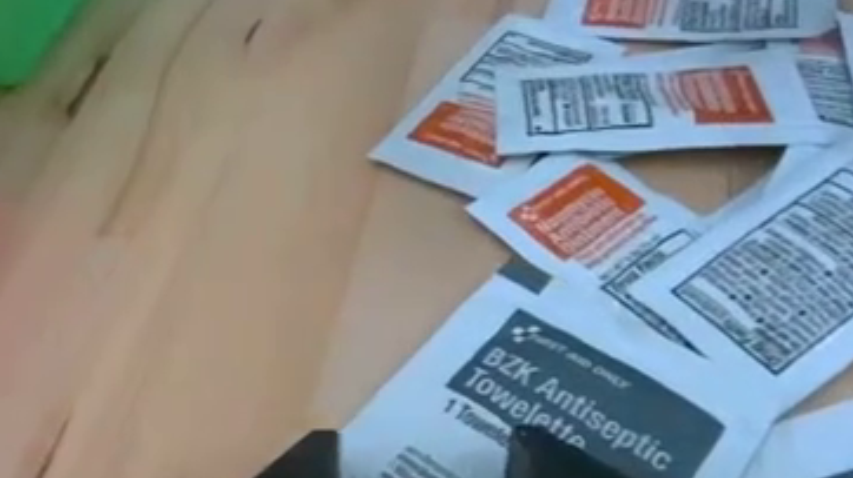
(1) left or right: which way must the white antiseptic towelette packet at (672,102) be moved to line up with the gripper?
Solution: Left
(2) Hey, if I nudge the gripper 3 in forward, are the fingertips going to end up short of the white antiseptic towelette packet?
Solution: No
